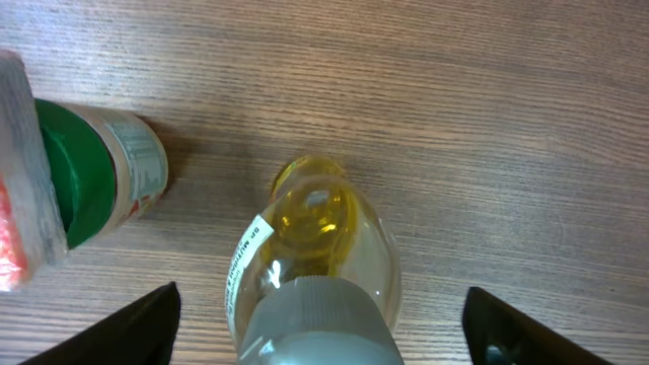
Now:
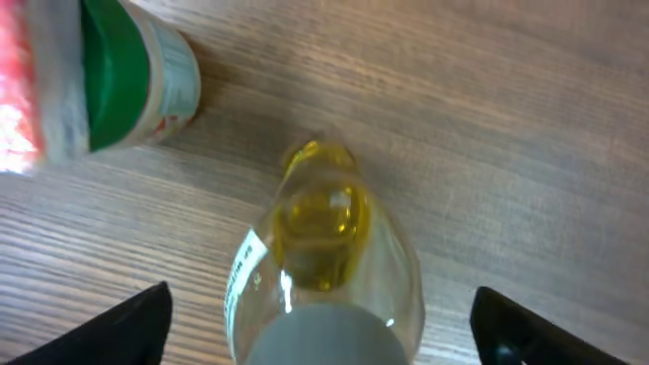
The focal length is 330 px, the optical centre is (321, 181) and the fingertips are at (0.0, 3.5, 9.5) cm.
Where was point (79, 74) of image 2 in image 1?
[49, 191]
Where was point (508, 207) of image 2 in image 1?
[470, 216]
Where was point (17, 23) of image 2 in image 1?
out of view
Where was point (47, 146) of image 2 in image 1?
[29, 262]
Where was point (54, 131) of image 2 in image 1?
[34, 247]
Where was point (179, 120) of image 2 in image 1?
[152, 197]
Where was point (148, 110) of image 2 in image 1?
[119, 200]
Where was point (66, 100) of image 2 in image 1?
[41, 218]
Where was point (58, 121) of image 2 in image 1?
[37, 237]
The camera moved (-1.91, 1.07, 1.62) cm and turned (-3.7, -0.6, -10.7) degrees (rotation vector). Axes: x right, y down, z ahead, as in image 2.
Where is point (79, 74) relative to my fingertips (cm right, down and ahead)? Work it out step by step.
In image 1: (49, 191)
Lens distortion: small
Corrected for the turn = (49, 191) rotated by (3.7, 0.6, 10.7) degrees = (58, 120)
Parallax in y = 120 - 74 = 46 px
Pixels from centre = 120 - 181 = -61 px
Depth = (focal length * move down - pixels from centre * move ahead) / parallax = (330 * 1.07 - (-61) * 1.62) / 46 = (353.1 - (-98.82)) / 46 = 451.92 / 46 = 9.8 cm
Right of the camera = (x - centre x) * depth / focal length = (79 - 321) * 9.8 / 330 = -7.2 cm
Down from the camera = (y - centre y) * depth / focal length = (74 - 181) * 9.8 / 330 = -3.2 cm
Offset = (right, down, depth) - fingertips = (-7.2, -3.2, 9.8) - (0.0, 3.5, 9.5) = (-7.2, -6.7, 0.3) cm
Between the fingers? no
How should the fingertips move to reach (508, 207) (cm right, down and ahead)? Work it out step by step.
In image 1: (470, 216)
Lens distortion: small
Corrected for the turn = (470, 216) rotated by (3.7, 0.6, 10.7) degrees = (466, 222)
Parallax in x = 466 - 508 = -42 px
Pixels from centre = 466 - 321 = 145 px
Depth = (focal length * move right - pixels from centre * move ahead) / parallax = (330 * (-1.91) - 145 * 1.62) / (-42) = (-630.3 - 234.9) / (-42) = -865.2 / (-42) = 20.6 cm
Right of the camera = (x - centre x) * depth / focal length = (508 - 321) * 20.6 / 330 = 11.7 cm
Down from the camera = (y - centre y) * depth / focal length = (207 - 181) * 20.6 / 330 = 1.6 cm
Offset = (right, down, depth) - fingertips = (11.7, 1.6, 20.6) - (0.0, 3.5, 9.5) = (11.7, -1.9, 11.1) cm
Between the fingers? no
